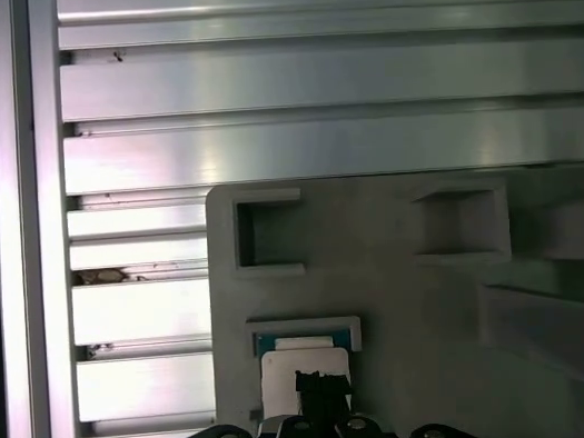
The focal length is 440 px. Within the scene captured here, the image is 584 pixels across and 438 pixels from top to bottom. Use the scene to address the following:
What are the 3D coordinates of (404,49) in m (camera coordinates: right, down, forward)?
(0.063, -0.095, 0.245)

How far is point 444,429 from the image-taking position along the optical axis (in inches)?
4.33

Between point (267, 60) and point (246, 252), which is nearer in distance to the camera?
point (246, 252)

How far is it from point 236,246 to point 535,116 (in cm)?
18.4

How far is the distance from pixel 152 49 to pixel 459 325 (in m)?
0.223

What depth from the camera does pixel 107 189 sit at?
9.25 inches

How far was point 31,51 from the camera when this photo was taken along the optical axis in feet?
0.780

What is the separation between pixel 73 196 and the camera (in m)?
0.236

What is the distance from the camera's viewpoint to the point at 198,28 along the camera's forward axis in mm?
242

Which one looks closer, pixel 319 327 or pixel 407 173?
pixel 319 327

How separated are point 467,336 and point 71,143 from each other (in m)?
0.235

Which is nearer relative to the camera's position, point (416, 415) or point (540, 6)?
point (416, 415)

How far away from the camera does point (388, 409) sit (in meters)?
0.228

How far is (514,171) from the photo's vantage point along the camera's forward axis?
23.9 centimetres

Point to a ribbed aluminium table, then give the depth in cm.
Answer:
(329, 141), 24.0 cm

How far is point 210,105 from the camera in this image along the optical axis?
239mm

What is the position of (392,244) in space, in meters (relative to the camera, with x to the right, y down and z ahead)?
(0.053, 0.013, 0.232)

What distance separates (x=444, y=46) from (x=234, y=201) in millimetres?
152
